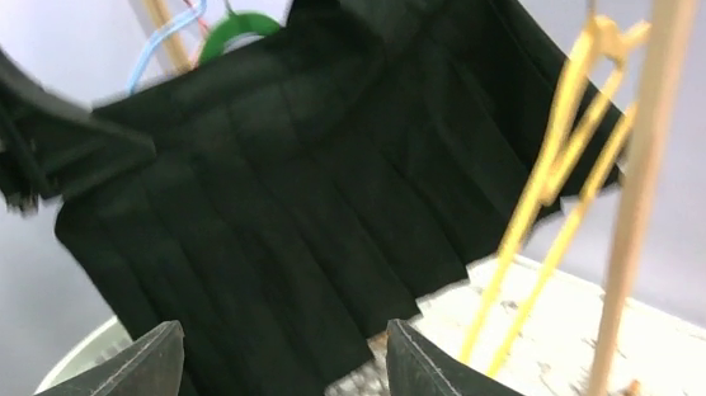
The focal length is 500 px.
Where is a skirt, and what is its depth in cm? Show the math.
Position in the image: (300, 175)
Edge pixels: (128, 329), (522, 8)
Size in pixels = √((522 − 128)² + (329 − 8)²) = 508 px
Real size ≈ 39.9 cm
Depth = focal length × real size ÷ size in pixels = 500 × 39.9 ÷ 508 = 39.3 cm
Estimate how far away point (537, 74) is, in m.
0.385
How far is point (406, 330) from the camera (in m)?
0.131
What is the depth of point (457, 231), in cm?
46.5
